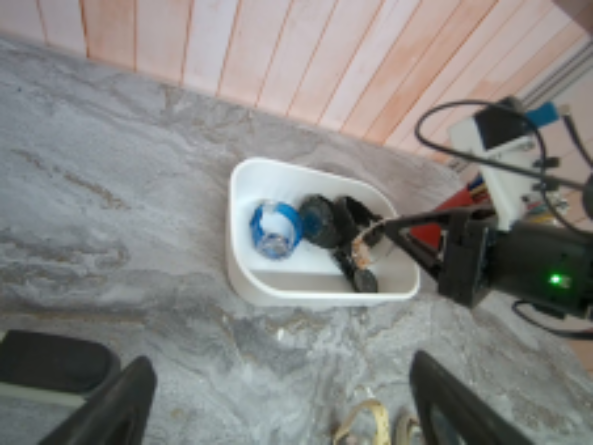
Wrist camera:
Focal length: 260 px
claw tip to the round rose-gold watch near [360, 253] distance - 258 millimetres
